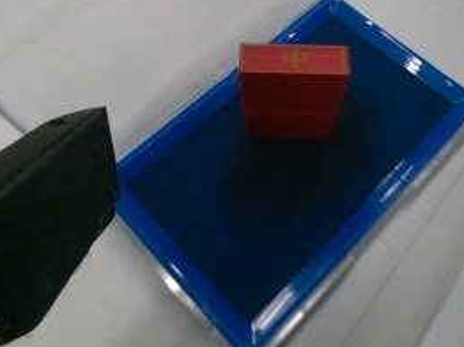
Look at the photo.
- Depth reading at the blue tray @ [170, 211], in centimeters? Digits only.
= 14
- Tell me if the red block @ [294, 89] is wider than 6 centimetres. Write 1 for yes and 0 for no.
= 0
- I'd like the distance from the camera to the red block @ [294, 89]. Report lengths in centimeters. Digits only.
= 12
